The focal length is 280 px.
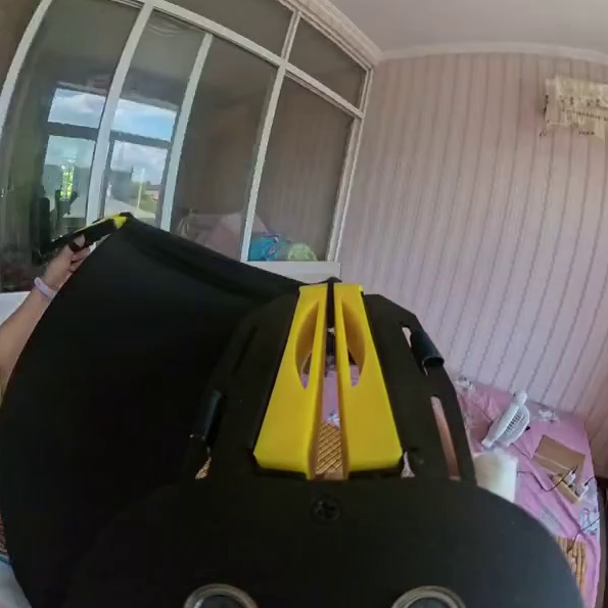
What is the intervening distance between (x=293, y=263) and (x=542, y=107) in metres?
2.213

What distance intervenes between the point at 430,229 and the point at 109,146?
2.200 m

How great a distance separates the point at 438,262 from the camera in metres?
2.042

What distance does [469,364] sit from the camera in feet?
6.508

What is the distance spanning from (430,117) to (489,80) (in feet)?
1.897

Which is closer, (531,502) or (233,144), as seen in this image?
(531,502)

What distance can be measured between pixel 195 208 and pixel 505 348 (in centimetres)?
234.8

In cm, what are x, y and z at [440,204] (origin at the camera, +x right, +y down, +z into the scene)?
(104.5, -75.2, 194.5)

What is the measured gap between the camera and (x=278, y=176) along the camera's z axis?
196.6cm

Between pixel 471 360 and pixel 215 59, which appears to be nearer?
pixel 215 59

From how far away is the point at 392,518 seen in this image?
1.71 inches

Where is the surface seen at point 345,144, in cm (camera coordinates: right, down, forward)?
(35.9, -142.2, 229.4)

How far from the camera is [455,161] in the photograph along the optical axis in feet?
5.888

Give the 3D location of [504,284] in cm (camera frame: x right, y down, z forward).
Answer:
(142.6, -12.1, 172.8)

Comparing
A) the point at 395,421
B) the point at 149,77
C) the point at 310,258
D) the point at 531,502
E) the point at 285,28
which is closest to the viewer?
the point at 395,421

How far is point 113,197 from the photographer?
126.9cm

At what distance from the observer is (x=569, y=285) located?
1401 millimetres

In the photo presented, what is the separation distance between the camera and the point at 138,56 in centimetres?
99.1

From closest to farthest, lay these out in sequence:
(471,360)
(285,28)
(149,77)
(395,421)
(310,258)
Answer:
1. (395,421)
2. (149,77)
3. (285,28)
4. (471,360)
5. (310,258)

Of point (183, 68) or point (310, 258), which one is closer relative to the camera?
point (183, 68)

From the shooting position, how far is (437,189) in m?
1.936

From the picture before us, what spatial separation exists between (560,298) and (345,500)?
87.83 inches

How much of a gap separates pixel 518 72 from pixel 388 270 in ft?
6.404
